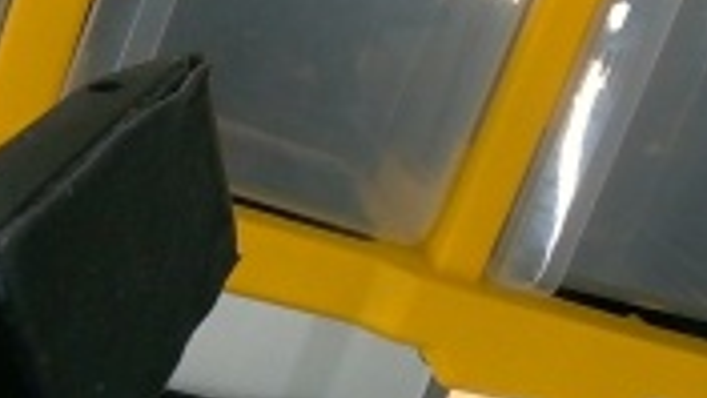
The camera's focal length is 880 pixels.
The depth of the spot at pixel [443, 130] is 8 inches.
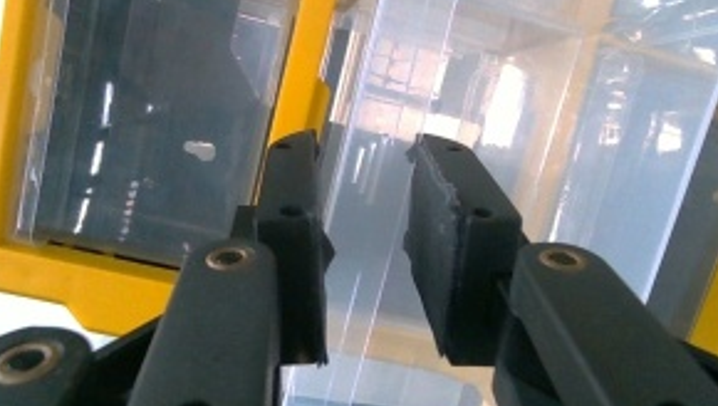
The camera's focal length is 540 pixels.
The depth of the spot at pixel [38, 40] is 7 inches.
